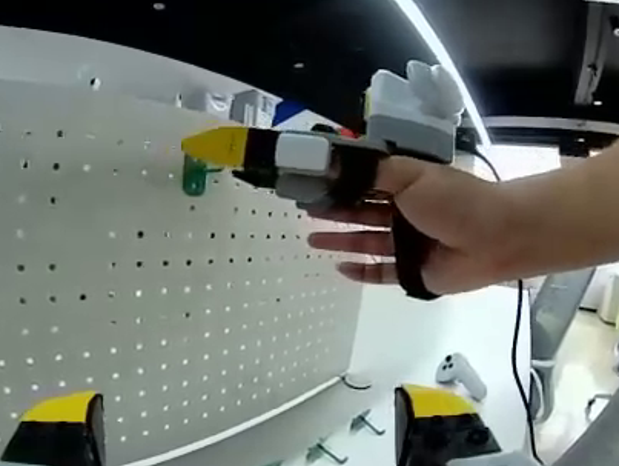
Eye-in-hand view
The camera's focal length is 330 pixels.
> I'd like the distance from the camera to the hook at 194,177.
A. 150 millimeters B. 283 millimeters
B
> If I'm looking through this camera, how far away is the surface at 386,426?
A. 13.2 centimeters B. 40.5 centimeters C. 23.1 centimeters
B
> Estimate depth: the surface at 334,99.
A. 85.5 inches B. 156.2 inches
B
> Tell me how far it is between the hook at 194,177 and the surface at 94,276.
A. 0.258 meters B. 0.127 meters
B
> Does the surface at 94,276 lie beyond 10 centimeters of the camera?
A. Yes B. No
A
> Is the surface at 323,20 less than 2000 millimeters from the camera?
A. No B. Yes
A
